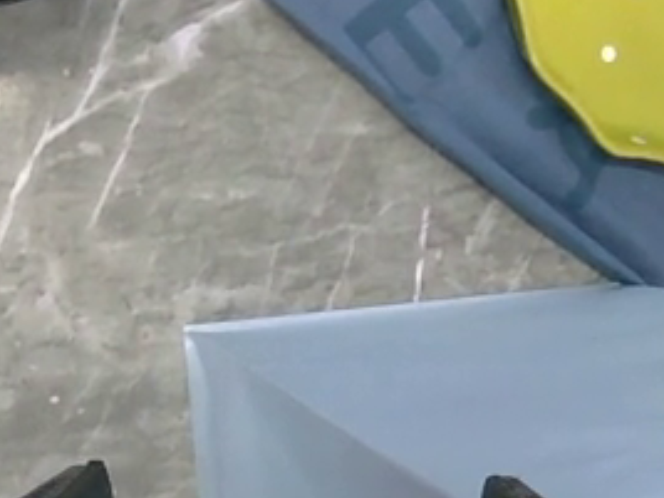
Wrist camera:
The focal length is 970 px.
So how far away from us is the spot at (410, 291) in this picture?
around 42.9 centimeters

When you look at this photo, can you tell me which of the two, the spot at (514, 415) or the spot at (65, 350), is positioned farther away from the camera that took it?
the spot at (65, 350)

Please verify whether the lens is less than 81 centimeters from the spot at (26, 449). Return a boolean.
true

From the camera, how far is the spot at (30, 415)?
around 37.7 centimeters

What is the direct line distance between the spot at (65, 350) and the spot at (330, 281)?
around 11.3 centimeters

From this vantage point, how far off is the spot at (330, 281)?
around 41.6 centimeters

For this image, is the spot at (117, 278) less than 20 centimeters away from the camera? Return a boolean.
false

